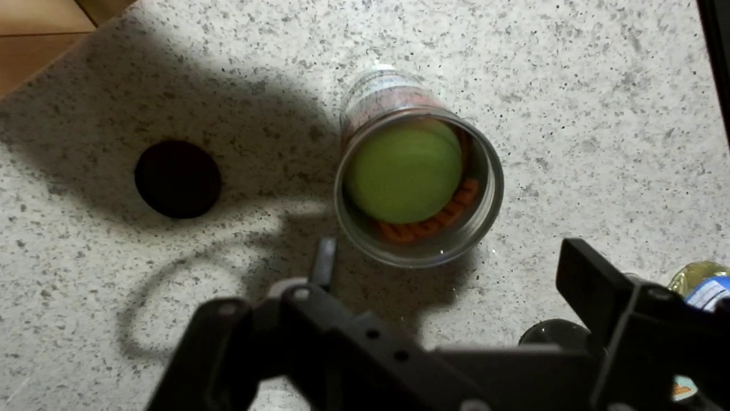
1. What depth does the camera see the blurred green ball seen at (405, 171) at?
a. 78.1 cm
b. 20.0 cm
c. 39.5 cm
b
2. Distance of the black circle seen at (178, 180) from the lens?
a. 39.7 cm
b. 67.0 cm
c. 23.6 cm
a
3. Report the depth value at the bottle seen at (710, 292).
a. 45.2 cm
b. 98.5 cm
a
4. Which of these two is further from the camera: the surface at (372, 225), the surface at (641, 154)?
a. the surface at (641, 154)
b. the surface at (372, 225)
a
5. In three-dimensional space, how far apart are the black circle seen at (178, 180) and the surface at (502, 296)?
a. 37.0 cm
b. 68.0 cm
a
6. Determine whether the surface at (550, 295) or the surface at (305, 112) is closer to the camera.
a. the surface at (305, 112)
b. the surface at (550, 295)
a
